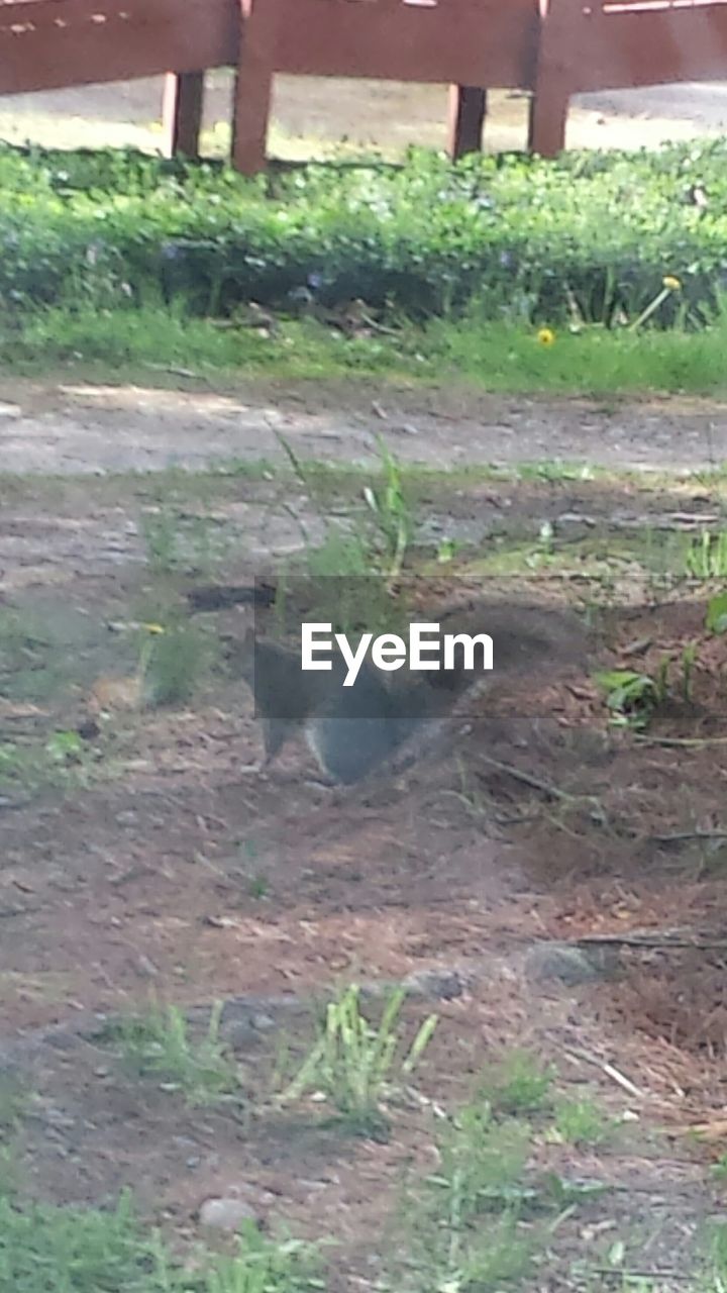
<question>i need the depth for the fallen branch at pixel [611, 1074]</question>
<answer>Its depth is about 9.5 feet.</answer>
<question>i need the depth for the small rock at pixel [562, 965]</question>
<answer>Its depth is about 9.8 feet.</answer>
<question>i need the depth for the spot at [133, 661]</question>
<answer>Its depth is about 10.5 feet.</answer>
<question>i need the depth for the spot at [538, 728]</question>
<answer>Its depth is about 10.5 feet.</answer>
